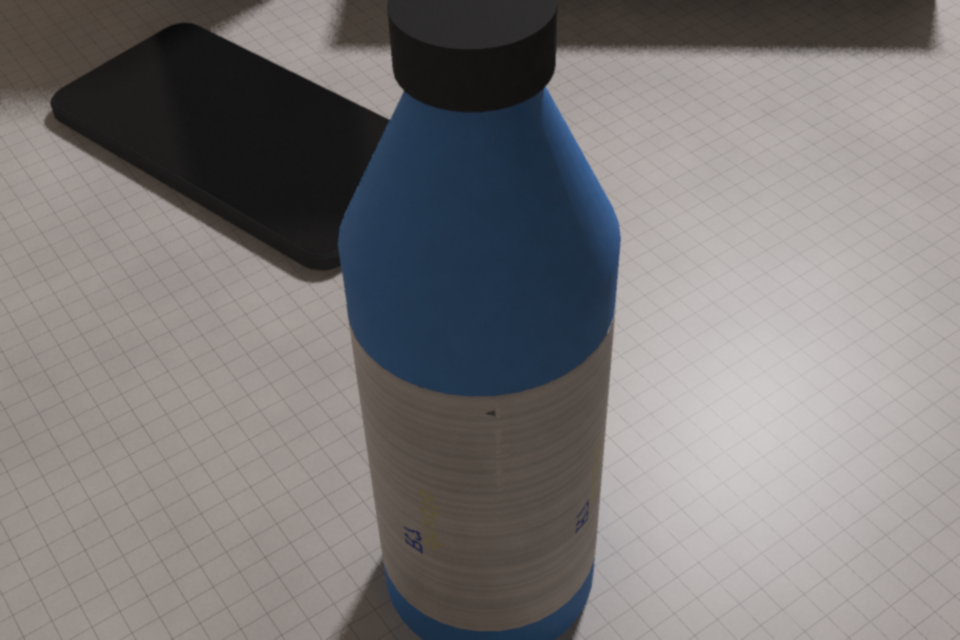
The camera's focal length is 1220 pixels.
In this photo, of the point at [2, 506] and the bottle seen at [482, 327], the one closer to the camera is the bottle seen at [482, 327].
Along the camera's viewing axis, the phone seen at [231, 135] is 472 millimetres out.
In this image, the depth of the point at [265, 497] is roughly 362 millimetres.
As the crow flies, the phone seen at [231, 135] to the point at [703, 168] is 181 millimetres.
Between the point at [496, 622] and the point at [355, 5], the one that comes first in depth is the point at [496, 622].
